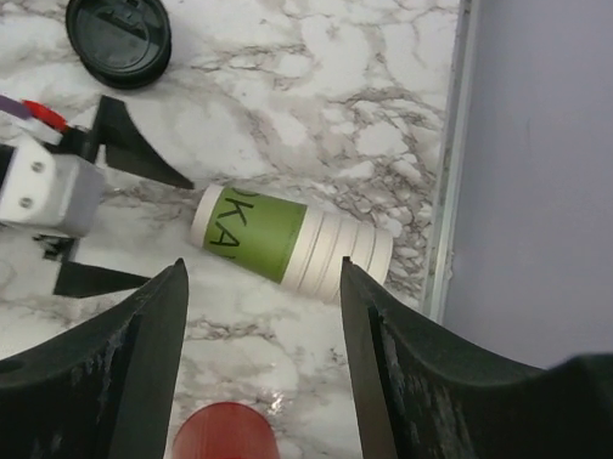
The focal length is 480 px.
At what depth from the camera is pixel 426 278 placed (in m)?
0.538

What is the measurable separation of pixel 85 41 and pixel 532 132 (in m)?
0.437

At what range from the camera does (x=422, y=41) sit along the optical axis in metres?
0.546

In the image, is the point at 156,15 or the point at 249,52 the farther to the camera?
the point at 249,52

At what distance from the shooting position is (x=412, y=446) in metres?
0.071

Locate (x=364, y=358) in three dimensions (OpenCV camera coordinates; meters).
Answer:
(0.013, 0.029, 0.108)

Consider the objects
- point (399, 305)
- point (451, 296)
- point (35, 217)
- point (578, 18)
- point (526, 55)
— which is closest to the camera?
point (399, 305)

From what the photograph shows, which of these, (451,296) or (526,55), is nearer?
(526,55)

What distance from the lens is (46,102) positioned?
46.7 cm

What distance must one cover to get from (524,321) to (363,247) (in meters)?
0.163

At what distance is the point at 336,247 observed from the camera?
1.411 feet

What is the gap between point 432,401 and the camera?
61mm

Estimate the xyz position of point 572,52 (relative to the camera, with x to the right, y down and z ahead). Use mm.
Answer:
(242, -161, 437)

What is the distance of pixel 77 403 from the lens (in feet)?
0.224

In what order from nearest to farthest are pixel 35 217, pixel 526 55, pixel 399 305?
pixel 399 305 < pixel 35 217 < pixel 526 55

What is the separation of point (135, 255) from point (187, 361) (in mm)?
120

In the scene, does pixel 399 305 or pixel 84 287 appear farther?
pixel 84 287

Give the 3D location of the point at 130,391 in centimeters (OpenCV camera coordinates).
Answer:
(-3.4, 3.2, 9.2)

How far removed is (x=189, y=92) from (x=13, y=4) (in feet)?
0.655

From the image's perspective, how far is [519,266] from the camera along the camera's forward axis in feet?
1.517

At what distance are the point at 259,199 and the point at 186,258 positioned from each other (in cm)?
11.1

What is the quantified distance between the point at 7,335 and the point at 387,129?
44.6 cm

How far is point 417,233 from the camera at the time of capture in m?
0.536
